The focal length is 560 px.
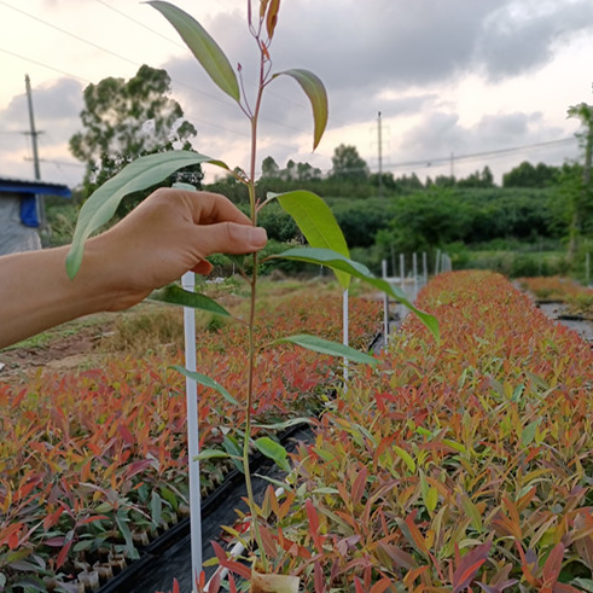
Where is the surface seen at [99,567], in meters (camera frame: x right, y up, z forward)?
(-0.61, -0.83, 1.72)

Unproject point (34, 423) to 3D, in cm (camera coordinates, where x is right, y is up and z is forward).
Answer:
(-101, -49, 219)

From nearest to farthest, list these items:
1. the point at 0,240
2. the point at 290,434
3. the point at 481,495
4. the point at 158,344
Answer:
the point at 481,495, the point at 290,434, the point at 158,344, the point at 0,240

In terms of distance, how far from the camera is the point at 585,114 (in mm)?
18236

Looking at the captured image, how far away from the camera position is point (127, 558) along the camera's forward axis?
1.83 m

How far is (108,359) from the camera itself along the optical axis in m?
4.14

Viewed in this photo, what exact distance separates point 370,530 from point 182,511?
4.27ft

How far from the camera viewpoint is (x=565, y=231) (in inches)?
835

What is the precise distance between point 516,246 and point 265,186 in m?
34.2

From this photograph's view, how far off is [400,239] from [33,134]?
46.7 ft

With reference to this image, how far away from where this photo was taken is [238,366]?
118 inches

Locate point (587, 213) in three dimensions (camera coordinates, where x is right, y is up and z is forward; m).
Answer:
(9.78, 2.80, 18.89)

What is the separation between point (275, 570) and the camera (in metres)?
0.89

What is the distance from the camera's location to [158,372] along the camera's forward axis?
281 cm

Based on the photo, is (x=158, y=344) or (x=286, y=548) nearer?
(x=286, y=548)

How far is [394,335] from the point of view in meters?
3.35

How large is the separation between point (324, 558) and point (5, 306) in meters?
0.64

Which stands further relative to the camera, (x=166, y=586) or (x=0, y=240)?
(x=0, y=240)

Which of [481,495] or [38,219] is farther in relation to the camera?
[38,219]

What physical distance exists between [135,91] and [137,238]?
2.23ft

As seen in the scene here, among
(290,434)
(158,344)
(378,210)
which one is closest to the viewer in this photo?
(290,434)

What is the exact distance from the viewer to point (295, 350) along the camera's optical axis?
11.1 ft

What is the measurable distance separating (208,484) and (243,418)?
12.2 inches
